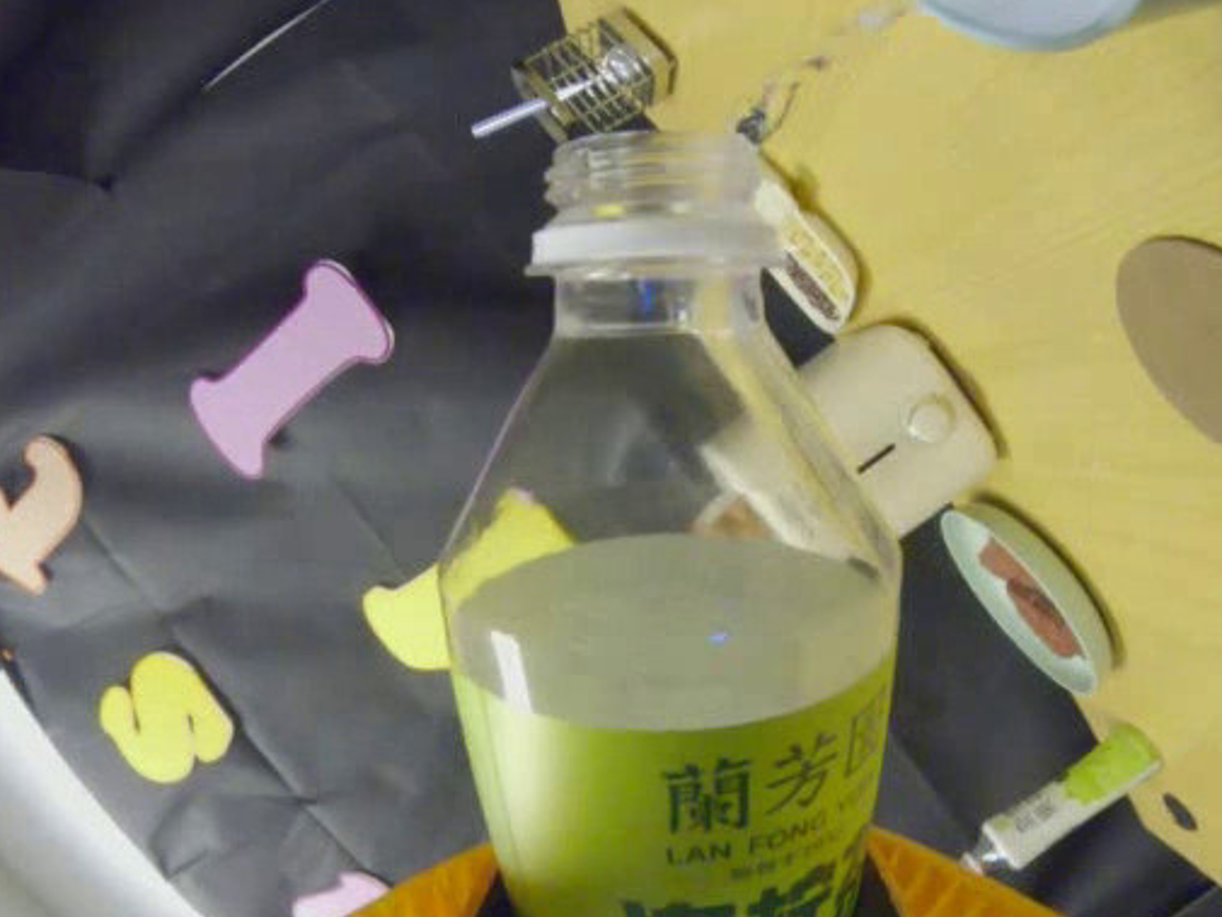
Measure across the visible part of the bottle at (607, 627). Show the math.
Actual span ≈ 5.1 cm
Opposite edges: (448, 627), (896, 627)
Span in the image = 896 - 448 = 448 px
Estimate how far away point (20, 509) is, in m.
0.87
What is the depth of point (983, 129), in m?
0.31
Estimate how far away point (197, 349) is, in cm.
81.3
